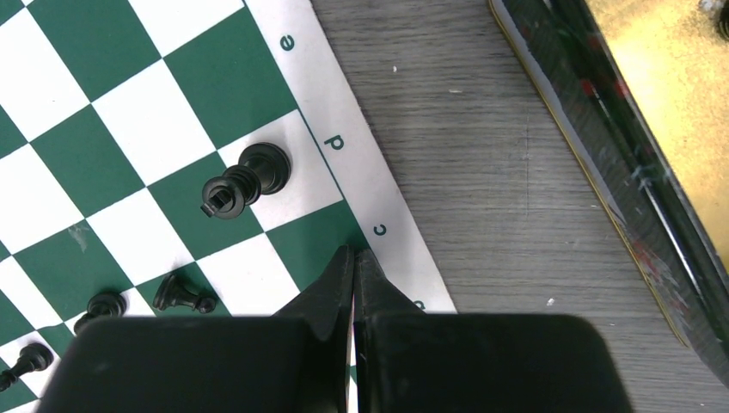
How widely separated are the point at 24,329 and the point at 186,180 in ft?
0.445

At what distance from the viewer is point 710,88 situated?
0.113 metres

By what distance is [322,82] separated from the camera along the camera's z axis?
0.420ft

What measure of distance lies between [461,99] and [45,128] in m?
0.163

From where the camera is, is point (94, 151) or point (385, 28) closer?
point (385, 28)

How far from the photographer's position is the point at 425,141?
13.2 cm

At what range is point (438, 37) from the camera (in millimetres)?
120

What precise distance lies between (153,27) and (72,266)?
4.61 inches

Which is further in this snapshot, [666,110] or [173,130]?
[173,130]

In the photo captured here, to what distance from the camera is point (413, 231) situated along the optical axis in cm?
14.3

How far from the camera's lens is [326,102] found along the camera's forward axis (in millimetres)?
130

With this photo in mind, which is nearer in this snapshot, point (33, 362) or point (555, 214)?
point (555, 214)

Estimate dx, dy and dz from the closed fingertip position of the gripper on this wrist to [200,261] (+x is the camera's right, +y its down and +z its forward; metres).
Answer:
(-0.066, 0.004, 0.011)

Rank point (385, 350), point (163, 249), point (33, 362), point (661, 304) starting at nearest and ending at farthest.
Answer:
point (385, 350) → point (661, 304) → point (163, 249) → point (33, 362)

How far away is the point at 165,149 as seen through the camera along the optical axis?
0.145m

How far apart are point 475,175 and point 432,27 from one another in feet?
0.169

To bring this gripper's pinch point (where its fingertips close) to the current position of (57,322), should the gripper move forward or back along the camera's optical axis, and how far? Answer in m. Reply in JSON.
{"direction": "forward", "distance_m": 0.037}

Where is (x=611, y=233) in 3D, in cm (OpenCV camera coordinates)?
(9.2, 0.8, 13.5)

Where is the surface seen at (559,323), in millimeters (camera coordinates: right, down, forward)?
(18, 10, 34)

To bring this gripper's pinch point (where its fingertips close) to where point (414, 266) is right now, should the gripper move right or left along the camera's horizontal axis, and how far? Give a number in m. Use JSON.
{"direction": "right", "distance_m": 0.025}

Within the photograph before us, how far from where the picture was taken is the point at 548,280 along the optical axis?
0.472 feet

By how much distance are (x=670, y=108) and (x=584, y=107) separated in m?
0.049

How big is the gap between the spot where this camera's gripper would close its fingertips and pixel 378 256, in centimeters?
1.0

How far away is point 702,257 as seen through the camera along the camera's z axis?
0.081 meters

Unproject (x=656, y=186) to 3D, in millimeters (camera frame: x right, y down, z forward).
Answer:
(65, -5, 80)

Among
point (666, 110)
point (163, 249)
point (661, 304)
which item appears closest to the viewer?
point (666, 110)

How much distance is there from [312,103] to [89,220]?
114 mm
